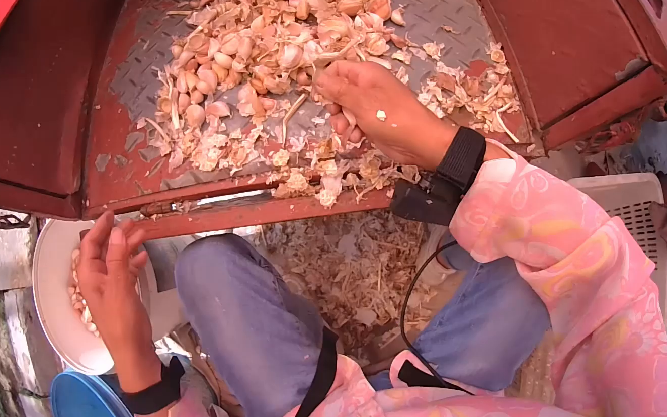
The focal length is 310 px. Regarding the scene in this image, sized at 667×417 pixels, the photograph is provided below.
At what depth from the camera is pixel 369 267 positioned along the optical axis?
0.669 meters

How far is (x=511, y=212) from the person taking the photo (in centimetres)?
21.3

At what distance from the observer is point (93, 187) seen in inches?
13.17

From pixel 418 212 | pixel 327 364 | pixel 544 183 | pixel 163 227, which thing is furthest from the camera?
pixel 327 364

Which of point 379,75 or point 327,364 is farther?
point 327,364

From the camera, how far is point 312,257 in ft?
2.291

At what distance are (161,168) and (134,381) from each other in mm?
243

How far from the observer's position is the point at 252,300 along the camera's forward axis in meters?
0.341

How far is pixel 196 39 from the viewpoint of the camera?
33.6 centimetres

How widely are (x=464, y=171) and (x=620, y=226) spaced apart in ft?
0.516

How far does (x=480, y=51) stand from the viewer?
0.353 m

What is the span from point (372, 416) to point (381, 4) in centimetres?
49.0

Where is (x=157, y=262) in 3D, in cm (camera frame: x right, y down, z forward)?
(-35.8, 10.6, 55.2)

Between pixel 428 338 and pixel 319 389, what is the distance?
0.158 m

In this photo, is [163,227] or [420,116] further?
[163,227]

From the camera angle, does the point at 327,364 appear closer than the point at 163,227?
No

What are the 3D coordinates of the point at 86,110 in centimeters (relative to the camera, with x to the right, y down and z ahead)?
(-35.9, -14.9, 33.0)

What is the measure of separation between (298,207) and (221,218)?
0.086 metres

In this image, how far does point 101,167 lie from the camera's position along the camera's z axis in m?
0.339

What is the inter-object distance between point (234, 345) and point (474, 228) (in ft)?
0.928

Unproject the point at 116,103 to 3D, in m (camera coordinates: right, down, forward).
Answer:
(-0.317, -0.158, 0.356)

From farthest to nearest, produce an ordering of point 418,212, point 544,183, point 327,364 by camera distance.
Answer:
1. point 327,364
2. point 418,212
3. point 544,183

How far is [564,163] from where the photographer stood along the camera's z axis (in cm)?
71.7
